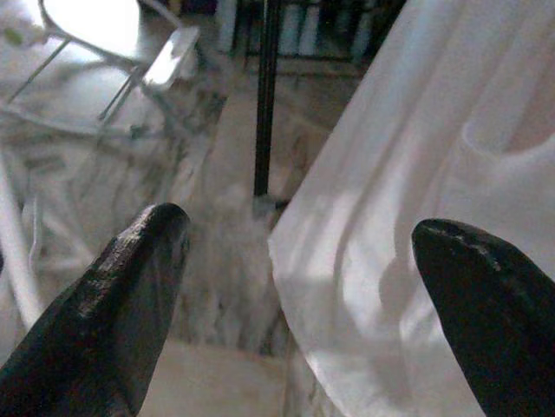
What's the camera's distance to point (283,148)?
[A] 17.4 cm
[B] 31.6 cm
[C] 104.1 cm
[D] 57.4 cm
-> C
Can you tell if point (72,121) is closer to the camera than point (310,358)?
[A] Yes
[B] No
-> B
Checking: how far is point (274,327) from my camera right now?
[A] 73.2 cm
[B] 130.0 cm
-> A
the depth at point (124,281)?
[A] 17.6 cm
[B] 10.6 cm
[C] 6.4 cm
[D] 29.3 cm
-> C
the depth at point (197,334)?
[A] 69.9 cm
[B] 45.2 cm
-> A
camera to point (500,283) distance pls
[A] 6.8 cm
[B] 4.5 cm
[C] 10.2 cm
[D] 3.0 cm
-> A
Can you measure point (283,148) to point (274,327)?
[A] 113.6 cm
[B] 52.3 cm
-> B
Distance between point (197,334) and point (310,358) please
[A] 45.2 cm
[B] 90.5 cm
[C] 22.6 cm
-> C
